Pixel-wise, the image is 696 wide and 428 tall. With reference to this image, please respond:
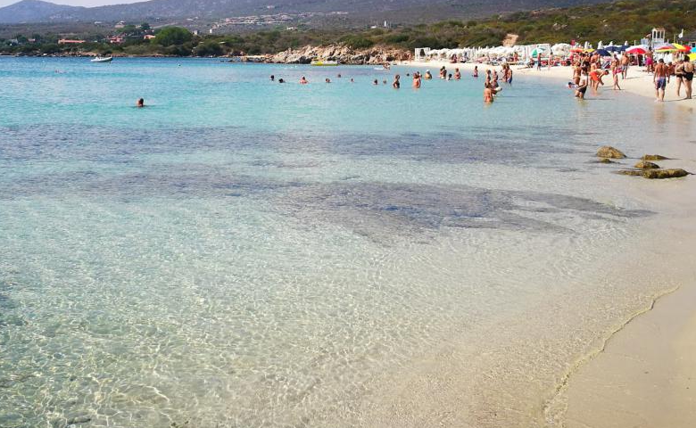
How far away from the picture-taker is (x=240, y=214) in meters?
11.7

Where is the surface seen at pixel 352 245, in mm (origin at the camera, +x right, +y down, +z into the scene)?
(53, 445, 9972)

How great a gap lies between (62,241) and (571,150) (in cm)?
1408

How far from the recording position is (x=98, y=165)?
1665 cm

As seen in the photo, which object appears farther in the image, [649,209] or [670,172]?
[670,172]

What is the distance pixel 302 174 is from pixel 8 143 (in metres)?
10.6

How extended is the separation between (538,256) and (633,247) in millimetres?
1393

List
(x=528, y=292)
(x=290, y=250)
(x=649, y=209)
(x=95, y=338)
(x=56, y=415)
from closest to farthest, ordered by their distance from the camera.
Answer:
(x=56, y=415) → (x=95, y=338) → (x=528, y=292) → (x=290, y=250) → (x=649, y=209)

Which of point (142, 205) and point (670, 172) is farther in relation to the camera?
point (670, 172)

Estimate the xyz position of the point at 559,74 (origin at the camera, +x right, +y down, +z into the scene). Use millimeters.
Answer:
(18398, -12292, 62491)

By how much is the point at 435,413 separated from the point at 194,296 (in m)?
3.39

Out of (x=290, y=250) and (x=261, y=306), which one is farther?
(x=290, y=250)

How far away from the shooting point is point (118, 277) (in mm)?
8316

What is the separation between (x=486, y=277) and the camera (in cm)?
859

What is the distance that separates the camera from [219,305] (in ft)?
24.8

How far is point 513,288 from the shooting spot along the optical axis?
8.19m

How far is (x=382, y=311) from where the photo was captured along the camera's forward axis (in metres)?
7.52

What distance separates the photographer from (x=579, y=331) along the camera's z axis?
6.99m

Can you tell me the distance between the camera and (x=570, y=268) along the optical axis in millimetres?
8904

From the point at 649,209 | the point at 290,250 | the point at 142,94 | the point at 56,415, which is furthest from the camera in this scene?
the point at 142,94

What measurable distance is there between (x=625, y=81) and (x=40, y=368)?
1977 inches

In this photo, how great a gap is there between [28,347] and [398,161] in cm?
1245

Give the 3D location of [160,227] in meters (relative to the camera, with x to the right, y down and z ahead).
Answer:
(-2.96, 0.22, 10.70)
